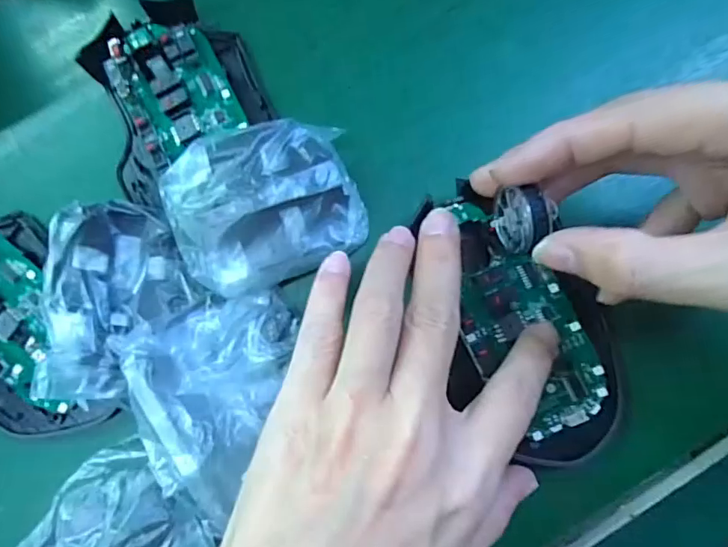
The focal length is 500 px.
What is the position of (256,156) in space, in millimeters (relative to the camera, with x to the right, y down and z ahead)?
(-42, -45, 188)

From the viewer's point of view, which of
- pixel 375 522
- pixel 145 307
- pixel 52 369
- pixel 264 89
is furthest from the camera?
pixel 264 89

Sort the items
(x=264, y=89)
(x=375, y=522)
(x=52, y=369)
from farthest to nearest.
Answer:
(x=264, y=89) > (x=52, y=369) > (x=375, y=522)

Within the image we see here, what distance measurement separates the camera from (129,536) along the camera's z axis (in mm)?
182

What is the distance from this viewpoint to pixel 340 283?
0.581 ft

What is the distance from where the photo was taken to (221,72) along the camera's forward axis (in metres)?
0.22

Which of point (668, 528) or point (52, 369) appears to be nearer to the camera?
point (52, 369)

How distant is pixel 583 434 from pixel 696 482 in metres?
0.05

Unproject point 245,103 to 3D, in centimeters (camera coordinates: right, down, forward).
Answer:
(-5.4, -7.6, 21.9)

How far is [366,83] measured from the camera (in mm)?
226

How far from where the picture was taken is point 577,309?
0.21m

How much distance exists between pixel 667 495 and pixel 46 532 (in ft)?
0.80

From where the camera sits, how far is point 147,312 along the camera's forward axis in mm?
195

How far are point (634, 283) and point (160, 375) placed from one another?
155 millimetres

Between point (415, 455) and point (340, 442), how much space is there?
0.02m

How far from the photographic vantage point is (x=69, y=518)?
18.5 centimetres

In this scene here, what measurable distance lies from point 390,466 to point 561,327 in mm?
105

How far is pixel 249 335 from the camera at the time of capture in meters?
0.20

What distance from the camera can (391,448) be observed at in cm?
13.9

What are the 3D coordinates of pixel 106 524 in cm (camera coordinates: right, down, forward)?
(-10.0, 9.7, 18.2)

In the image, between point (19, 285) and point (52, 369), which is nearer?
point (52, 369)

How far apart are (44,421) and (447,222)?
18.8 centimetres

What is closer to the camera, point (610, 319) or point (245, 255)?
point (245, 255)
